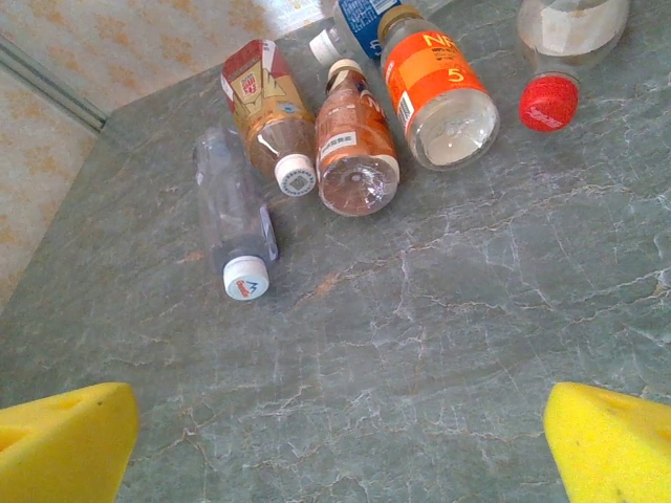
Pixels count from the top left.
**Question:** In a left-right mirrored copy of the photo, which side of the orange NFC bottle at (358, 165) is the red cap at (548, 102) on, left or right?
Options: left | right
**Answer:** left

**Question:** If pixels are streamed from the bottom row upward, does the red cap at (548, 102) arrive before the white cap at (245, 272)?
Options: no | yes
**Answer:** no

**Question:** To check whether a tray fits between them, you run a ruler from the white cap at (245, 272) toward the orange NFC bottle at (358, 165). Which way in the picture does it point, left or right?
Options: left | right
**Answer:** right

**Question:** If a scanner moves across this frame right to left, which of the red cap at (548, 102) or the white cap at (245, 272) gets scanned earlier?
Options: the red cap | the white cap
**Answer:** the red cap

**Question:** If the image were displayed upside down on a monitor, which of the red cap at (548, 102) or the white cap at (245, 272) would a viewer see further up the screen?
Options: the red cap | the white cap
**Answer:** the white cap

